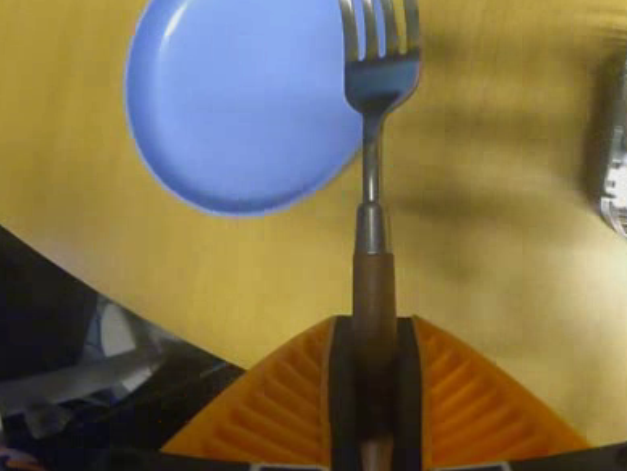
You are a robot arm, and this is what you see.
Point to a blue plate, then give the depth in centimetres.
(231, 76), 33.3 cm

